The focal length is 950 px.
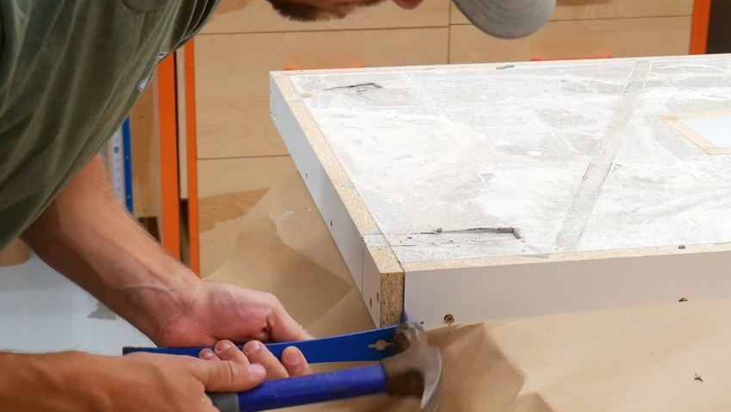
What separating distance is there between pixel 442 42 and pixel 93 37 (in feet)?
4.65

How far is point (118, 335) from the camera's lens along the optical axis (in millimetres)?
2039

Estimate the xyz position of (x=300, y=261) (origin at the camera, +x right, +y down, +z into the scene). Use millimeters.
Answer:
(-72, 61, 1051)

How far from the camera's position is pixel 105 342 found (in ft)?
6.57

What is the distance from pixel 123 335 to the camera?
204 cm

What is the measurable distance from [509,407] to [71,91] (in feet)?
1.33

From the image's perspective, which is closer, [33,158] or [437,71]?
[33,158]

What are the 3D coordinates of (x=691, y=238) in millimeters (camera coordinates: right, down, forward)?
(274, 27, 814)

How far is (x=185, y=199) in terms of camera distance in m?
2.09

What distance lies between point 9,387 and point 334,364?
308 mm

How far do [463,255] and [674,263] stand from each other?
171mm

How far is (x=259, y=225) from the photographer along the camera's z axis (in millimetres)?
1142

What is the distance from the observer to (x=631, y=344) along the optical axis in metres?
0.75

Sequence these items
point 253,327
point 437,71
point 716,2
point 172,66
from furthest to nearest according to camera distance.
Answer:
point 716,2 → point 172,66 → point 437,71 → point 253,327

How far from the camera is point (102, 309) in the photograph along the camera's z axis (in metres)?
2.14

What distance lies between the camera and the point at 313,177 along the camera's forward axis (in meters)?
1.02

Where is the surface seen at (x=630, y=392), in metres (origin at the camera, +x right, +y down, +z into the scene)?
(0.19, 0.14, 0.71)

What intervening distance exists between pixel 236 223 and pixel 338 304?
3.76 feet

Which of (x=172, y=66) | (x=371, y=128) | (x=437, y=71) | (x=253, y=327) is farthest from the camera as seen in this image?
(x=172, y=66)

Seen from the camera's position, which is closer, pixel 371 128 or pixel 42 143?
pixel 42 143

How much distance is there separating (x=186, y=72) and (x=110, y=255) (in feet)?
3.48

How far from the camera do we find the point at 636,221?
851 mm

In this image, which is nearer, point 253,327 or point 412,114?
point 253,327
